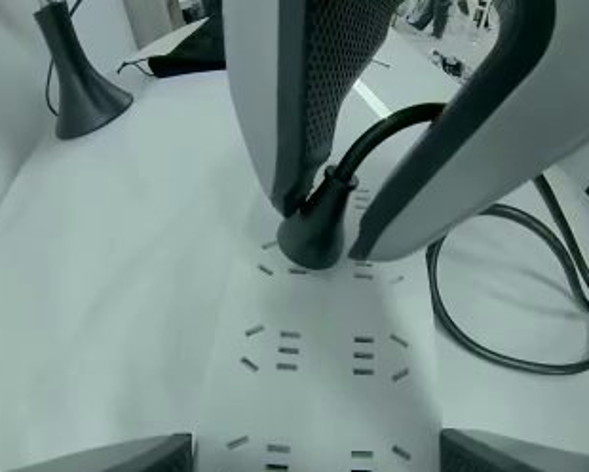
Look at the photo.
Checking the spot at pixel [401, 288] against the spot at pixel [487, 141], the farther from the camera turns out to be the spot at pixel [401, 288].
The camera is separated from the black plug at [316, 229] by 11 cm.
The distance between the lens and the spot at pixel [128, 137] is 27 cm.
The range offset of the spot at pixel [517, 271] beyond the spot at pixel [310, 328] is 5 cm.
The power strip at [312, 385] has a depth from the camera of 9 cm.
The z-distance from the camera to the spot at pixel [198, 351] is 13 cm.
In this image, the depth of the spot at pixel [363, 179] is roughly 16 cm.
